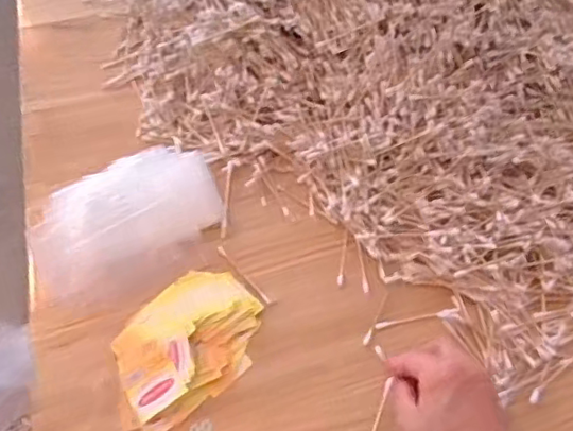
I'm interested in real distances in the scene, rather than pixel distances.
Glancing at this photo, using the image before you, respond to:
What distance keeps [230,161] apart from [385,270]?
17.5 cm

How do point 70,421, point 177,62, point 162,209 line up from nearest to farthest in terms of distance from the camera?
1. point 70,421
2. point 162,209
3. point 177,62

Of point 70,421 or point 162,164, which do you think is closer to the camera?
point 70,421

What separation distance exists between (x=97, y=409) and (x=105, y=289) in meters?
0.093

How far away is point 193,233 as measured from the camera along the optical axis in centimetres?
56.2

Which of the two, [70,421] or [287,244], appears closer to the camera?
[70,421]

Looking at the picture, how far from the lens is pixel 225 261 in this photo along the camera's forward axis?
557mm

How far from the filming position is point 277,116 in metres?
0.597

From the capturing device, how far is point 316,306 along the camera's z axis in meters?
0.529

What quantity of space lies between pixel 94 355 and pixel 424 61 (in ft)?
1.243

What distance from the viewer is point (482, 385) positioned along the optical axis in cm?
42.0

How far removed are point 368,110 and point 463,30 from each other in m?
0.120

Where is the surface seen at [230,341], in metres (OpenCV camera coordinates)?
(-0.042, 0.097, 0.509)

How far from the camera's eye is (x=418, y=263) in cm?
53.1

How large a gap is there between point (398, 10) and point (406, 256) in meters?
0.231

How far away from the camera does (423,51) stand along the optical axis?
1.899 feet

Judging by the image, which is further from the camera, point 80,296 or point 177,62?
point 177,62

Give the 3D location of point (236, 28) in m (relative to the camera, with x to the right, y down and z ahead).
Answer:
(-0.047, -0.177, 0.593)

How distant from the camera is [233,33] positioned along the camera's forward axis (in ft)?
1.956

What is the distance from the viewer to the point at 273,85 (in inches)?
23.70

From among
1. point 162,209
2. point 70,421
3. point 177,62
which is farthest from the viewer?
point 177,62

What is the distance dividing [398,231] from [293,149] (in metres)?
0.126

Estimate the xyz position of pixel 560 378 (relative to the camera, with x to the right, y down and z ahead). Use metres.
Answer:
(0.211, 0.125, 0.481)
